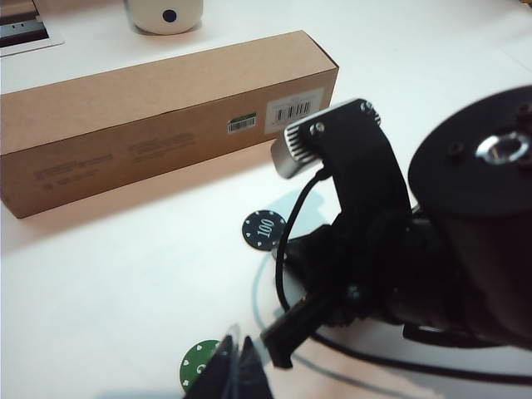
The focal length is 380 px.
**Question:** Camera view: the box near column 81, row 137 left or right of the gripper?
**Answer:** left

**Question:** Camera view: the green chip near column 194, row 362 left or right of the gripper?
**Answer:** left

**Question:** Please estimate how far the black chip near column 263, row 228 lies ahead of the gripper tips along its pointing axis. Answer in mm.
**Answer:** 201 millimeters

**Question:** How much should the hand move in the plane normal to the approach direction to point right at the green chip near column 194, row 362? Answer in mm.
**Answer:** 44 millimeters left, then 138 millimeters down

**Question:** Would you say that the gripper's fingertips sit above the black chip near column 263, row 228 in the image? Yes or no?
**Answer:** no

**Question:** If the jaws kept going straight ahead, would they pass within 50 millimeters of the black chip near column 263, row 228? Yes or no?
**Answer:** no

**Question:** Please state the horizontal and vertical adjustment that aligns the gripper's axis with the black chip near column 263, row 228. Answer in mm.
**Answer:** 1 millimeter left / 95 millimeters down

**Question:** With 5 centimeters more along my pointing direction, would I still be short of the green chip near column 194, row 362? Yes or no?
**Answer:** yes

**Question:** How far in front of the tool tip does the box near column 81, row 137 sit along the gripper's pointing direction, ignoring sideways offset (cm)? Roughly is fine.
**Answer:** 19 centimeters

